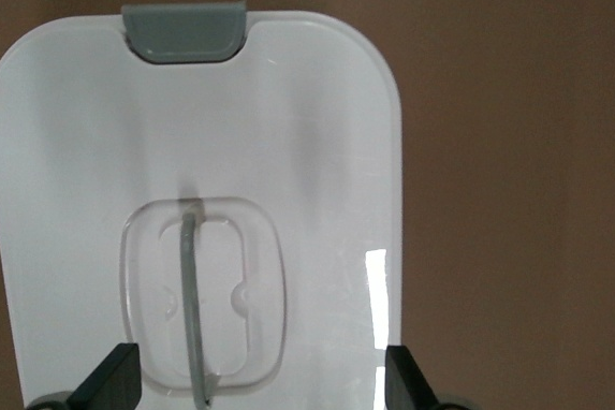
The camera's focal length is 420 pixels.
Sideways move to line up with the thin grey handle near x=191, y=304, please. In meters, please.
0.047 meters left
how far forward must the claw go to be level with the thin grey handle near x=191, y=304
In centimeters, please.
8.2 centimeters
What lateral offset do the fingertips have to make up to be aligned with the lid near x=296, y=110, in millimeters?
15 millimeters right
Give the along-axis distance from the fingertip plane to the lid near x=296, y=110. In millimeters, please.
75 millimeters
